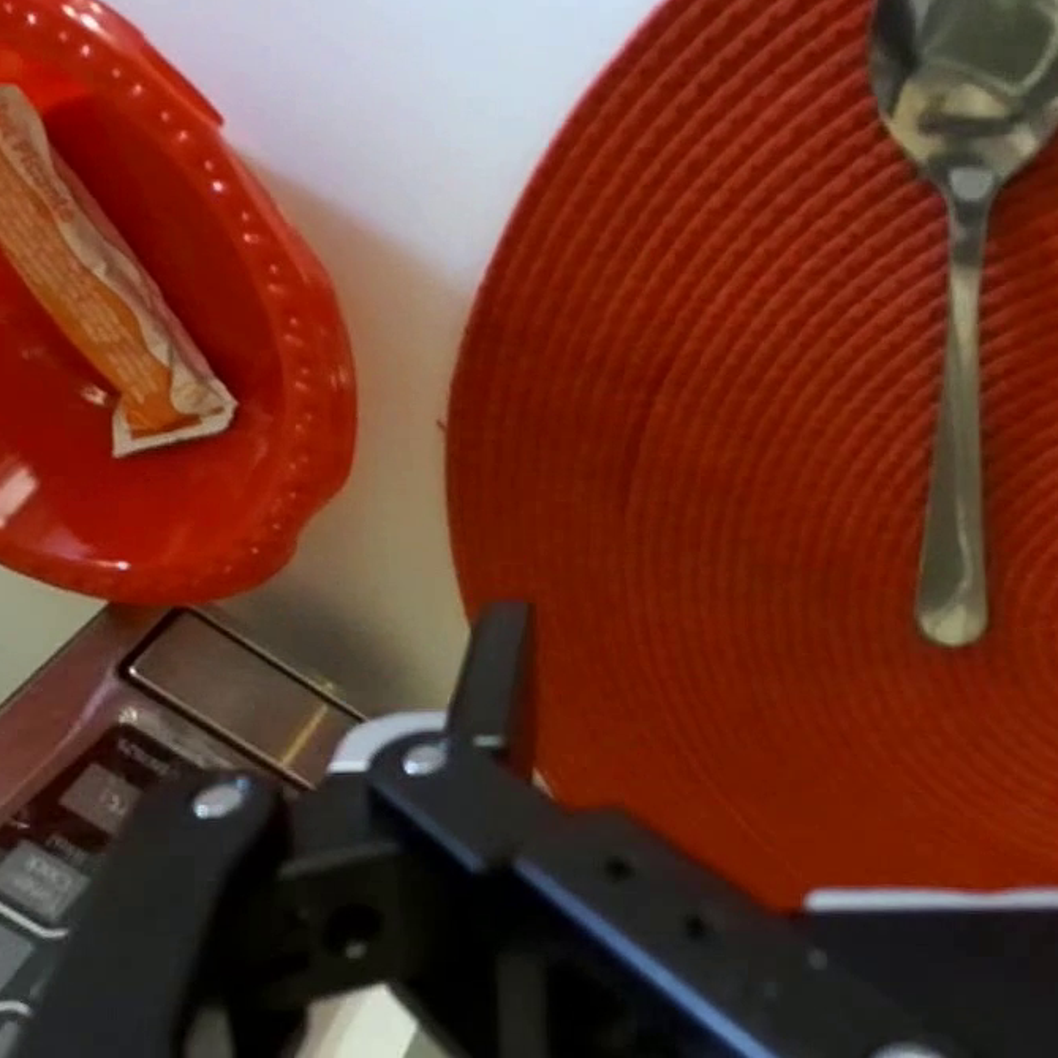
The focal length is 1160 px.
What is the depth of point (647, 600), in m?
0.298
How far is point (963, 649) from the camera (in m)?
0.281
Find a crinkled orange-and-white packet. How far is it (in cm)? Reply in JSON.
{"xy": [16, 185], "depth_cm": 26.6}
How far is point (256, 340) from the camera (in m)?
0.288
